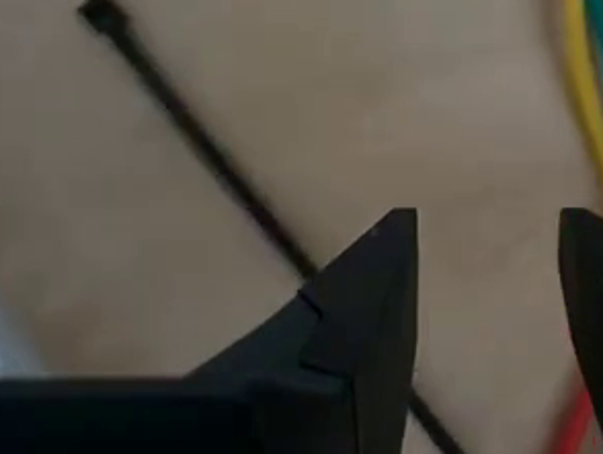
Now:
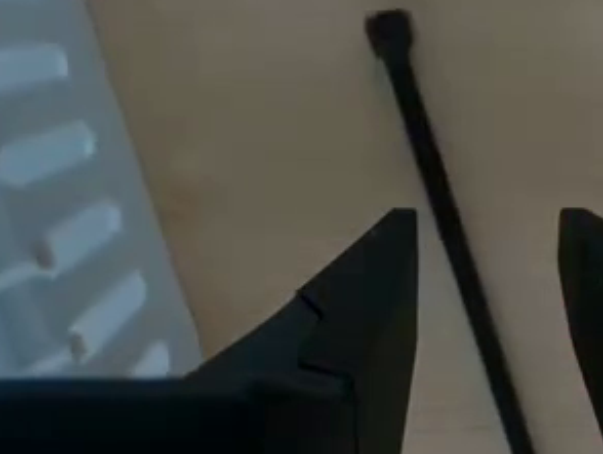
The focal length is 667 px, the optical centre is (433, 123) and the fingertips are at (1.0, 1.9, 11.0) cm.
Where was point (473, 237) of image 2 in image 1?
[250, 170]
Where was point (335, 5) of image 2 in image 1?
[52, 7]
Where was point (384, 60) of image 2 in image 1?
[110, 39]
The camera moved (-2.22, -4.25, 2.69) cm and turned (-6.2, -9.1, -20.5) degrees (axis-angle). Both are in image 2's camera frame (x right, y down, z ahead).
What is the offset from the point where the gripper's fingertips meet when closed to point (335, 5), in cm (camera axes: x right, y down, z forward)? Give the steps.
Same point in image 1: (52, 7)
Lens distortion: small
Without the rotation = (52, 7) rotated by (6.2, 9.1, 20.5) degrees = (243, -162)
Parallax in y = -162 - 5 = -167 px
Pixels from centre = -162 - 123 = -285 px
Depth = (focal length × move down - pixels from centre × move ahead) / parallax = (667 × (-4.25) - (-285) × 2.69) / (-167) = (-2834.75 - (-766.65)) / (-167) = -2068.1 / (-167) = 12.4 cm
Right of the camera = (x - centre x) × depth / focal length = (335 - 433) × 12.4 / 667 = -1.8 cm
Down from the camera = (y - centre y) × depth / focal length = (5 - 123) × 12.4 / 667 = -2.2 cm
From the fingertips = (right, down, depth) - fingertips = (-1.8, -2.2, 12.4) - (1.0, 1.9, 11.0) = (-2.8, -4.1, 1.4) cm
Between the fingers? no
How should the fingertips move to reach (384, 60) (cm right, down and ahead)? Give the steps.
Same point in image 1: (110, 39)
Lens distortion: small
Without the rotation = (110, 39) rotated by (6.2, 9.1, 20.5) degrees = (283, -115)
Parallax in y = -115 - 60 = -175 px
Pixels from centre = -115 - 123 = -238 px
Depth = (focal length × move down - pixels from centre × move ahead) / parallax = (667 × (-4.25) - (-238) × 2.69) / (-175) = (-2834.75 - (-640.22)) / (-175) = -2194.53 / (-175) = 12.5 cm
Right of the camera = (x - centre x) × depth / focal length = (384 - 433) × 12.5 / 667 = -0.9 cm
Down from the camera = (y - centre y) × depth / focal length = (60 - 123) × 12.5 / 667 = -1.2 cm
From the fingertips = (right, down, depth) - fingertips = (-0.9, -1.2, 12.5) - (1.0, 1.9, 11.0) = (-1.9, -3.1, 1.5) cm
Between the fingers? no
